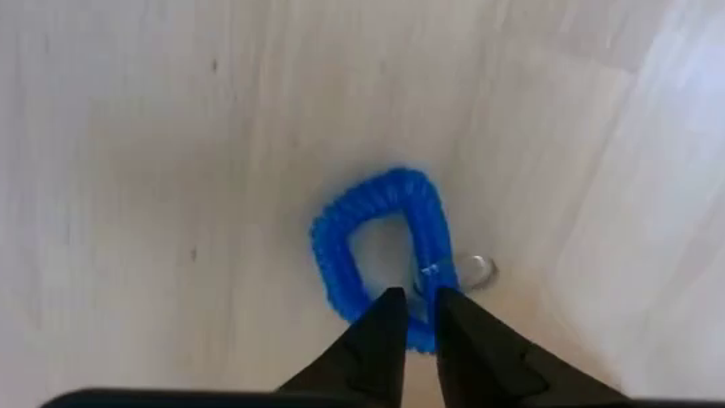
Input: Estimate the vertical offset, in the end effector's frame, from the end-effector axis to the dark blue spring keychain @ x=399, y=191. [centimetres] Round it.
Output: up: 3
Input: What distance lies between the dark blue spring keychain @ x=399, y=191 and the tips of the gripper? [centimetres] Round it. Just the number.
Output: 3
